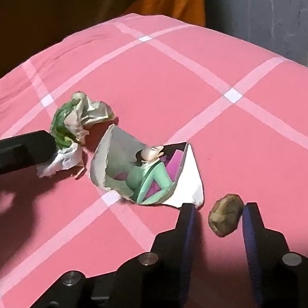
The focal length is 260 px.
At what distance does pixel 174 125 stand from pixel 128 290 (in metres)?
0.112

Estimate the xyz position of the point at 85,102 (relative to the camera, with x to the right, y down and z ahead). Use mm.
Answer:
(-44, -31, 154)

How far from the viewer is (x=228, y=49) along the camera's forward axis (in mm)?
192

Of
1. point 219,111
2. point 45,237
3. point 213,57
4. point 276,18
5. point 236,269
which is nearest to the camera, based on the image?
point 236,269

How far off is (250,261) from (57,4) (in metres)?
0.341

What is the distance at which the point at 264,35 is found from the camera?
512 mm

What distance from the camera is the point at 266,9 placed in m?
0.456

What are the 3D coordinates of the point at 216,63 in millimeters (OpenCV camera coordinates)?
(45, -70, 182)

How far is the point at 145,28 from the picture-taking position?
234mm

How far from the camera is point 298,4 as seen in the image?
393 mm

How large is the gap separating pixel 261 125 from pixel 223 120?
0.080ft

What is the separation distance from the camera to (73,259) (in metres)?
0.125

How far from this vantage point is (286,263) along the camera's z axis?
68 millimetres

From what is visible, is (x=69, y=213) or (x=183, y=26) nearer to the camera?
(x=69, y=213)

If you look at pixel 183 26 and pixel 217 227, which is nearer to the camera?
pixel 217 227

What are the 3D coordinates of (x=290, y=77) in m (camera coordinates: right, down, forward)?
(0.097, -0.056, 0.159)

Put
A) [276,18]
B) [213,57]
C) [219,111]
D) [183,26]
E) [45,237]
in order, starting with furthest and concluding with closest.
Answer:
[276,18] > [183,26] > [213,57] > [219,111] > [45,237]

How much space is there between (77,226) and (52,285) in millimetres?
68

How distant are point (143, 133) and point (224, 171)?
5.8 cm

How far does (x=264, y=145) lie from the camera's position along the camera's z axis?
136mm

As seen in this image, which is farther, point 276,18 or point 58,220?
point 276,18

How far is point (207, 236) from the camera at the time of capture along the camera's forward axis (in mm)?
116

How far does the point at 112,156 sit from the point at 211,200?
0.055 metres
